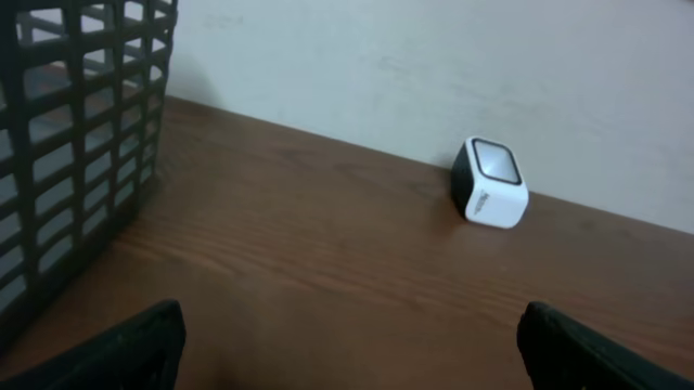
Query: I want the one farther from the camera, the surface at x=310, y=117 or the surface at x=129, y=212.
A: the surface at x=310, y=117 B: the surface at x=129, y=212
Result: A
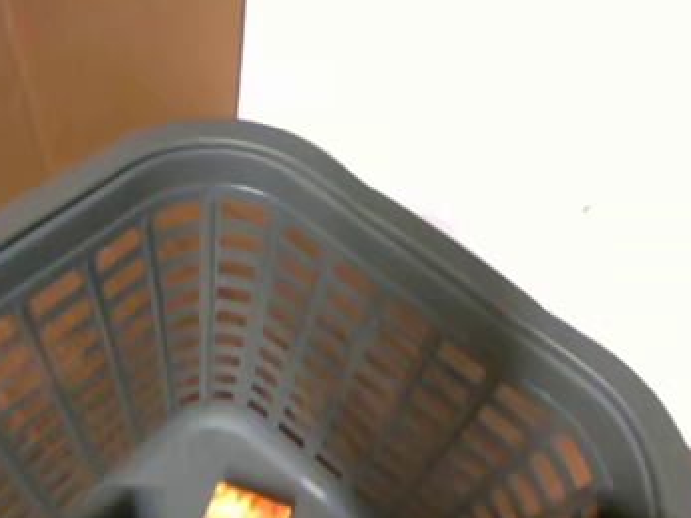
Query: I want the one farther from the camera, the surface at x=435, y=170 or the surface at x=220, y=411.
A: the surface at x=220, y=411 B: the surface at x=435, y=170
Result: B
